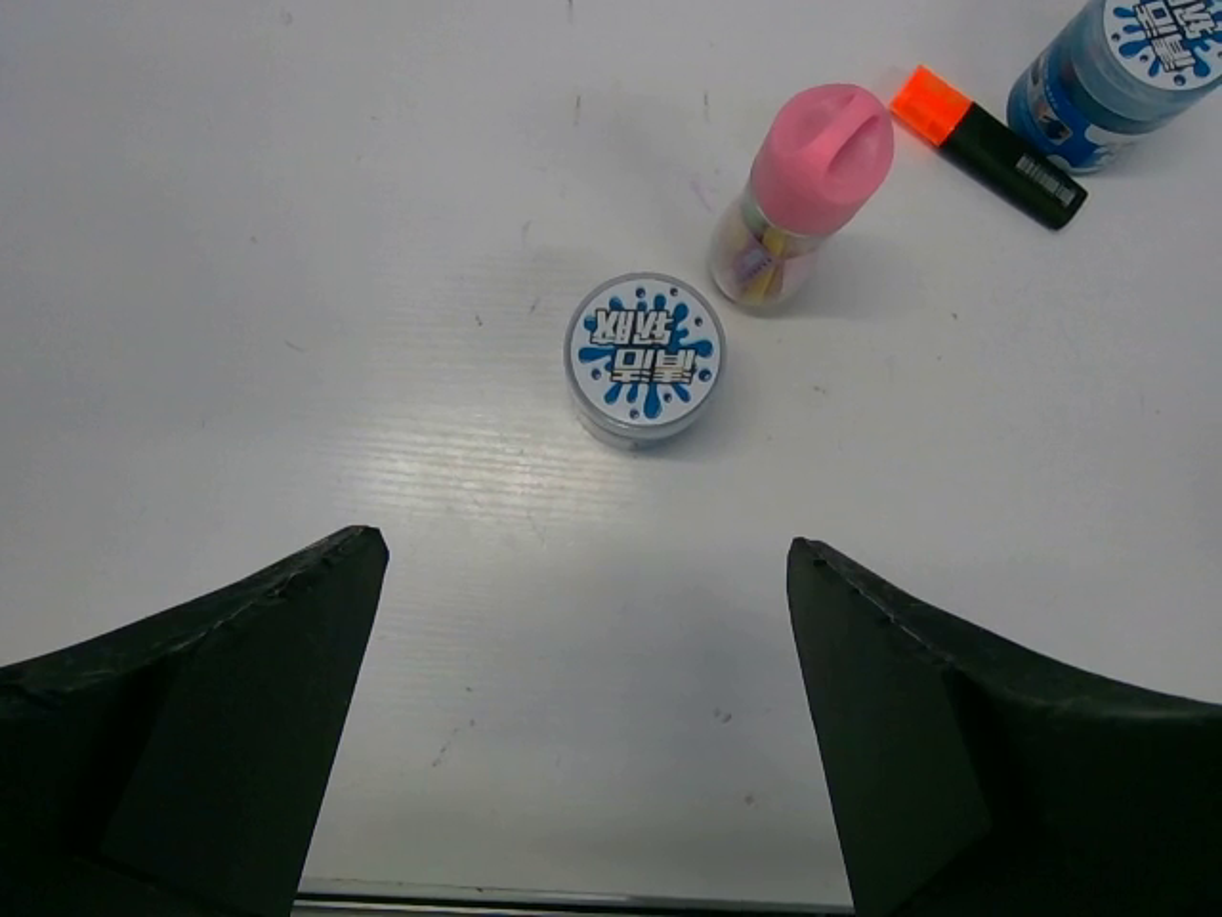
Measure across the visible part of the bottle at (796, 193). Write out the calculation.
Physical size ≈ 3.7 cm
Opposite edges: (753, 170), (847, 222)
Apparent size = √((847 − 753)² + (222 − 170)²) = 107 px
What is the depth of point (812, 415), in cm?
35.9
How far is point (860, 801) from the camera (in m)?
0.105
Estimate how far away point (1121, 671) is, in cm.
35.1
